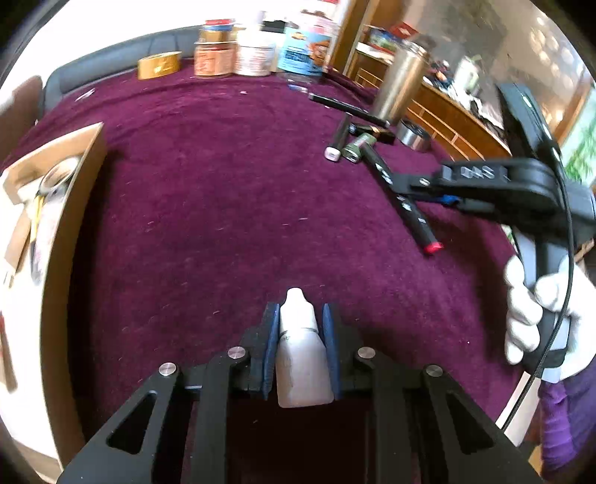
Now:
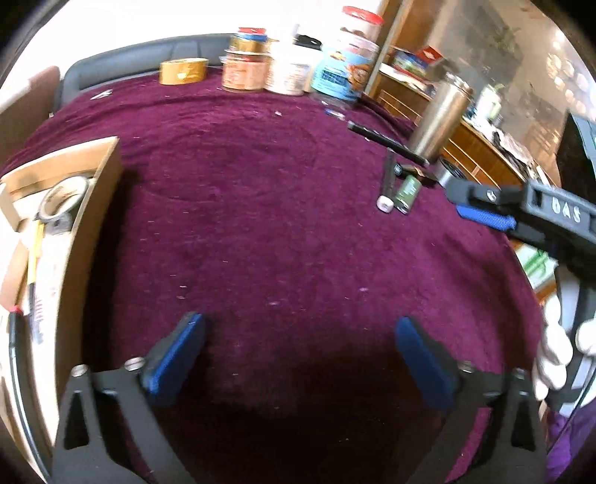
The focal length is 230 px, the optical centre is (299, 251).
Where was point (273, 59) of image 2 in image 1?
[239, 45]
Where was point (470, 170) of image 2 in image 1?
[449, 138]
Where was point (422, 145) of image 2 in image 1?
[384, 109]
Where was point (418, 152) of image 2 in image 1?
[380, 115]
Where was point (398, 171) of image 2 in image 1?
[352, 129]
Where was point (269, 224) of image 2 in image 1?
[222, 174]
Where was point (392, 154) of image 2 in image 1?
[348, 117]
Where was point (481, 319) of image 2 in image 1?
[441, 256]
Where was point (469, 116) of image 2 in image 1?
[446, 87]
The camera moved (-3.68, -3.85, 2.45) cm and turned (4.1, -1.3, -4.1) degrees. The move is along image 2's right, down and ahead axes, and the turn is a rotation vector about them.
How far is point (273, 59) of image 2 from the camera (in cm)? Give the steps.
Same point in image 1: (239, 45)
Lens distortion: too large to triangulate
Depth by eye ≈ 31.3 cm
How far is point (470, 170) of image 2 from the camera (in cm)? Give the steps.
Same point in image 1: (449, 138)
Lens distortion: too large to triangulate
Depth by eye ≈ 71.8 cm
